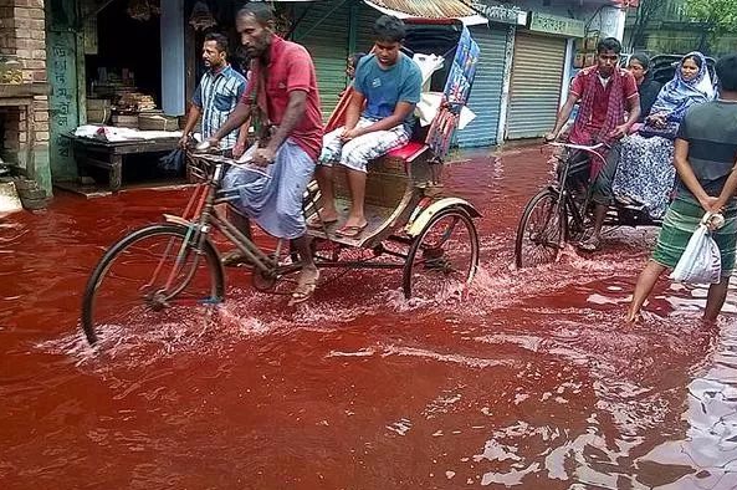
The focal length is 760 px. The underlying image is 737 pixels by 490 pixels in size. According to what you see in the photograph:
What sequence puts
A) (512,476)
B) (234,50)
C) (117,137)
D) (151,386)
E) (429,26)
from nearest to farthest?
(512,476)
(151,386)
(429,26)
(117,137)
(234,50)

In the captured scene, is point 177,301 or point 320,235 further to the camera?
point 320,235

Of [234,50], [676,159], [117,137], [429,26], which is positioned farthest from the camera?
[234,50]

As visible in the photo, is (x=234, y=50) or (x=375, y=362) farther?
(x=234, y=50)

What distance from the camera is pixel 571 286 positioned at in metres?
6.59

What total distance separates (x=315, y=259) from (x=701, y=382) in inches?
107

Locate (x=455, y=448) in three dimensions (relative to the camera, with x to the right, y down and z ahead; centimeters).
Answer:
(42, 98, 366)

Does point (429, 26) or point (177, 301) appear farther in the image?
point (429, 26)

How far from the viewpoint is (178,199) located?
9256 millimetres

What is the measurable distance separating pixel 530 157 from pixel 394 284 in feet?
36.1

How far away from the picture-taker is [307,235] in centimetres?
526

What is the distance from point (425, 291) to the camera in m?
6.08

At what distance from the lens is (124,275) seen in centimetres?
499

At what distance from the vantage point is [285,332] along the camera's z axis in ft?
16.5

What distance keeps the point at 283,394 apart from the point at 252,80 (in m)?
2.06

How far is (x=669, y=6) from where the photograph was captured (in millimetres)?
26934

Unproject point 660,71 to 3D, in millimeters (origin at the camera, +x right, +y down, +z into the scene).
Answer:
(3351, -1990, 8673)

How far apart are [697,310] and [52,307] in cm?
493

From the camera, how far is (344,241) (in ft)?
17.8

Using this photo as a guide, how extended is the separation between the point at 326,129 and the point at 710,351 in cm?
325

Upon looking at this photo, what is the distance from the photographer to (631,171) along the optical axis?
7467 millimetres

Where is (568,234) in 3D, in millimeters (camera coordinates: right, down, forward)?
(2009, -106, 7589)

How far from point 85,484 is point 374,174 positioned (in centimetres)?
336
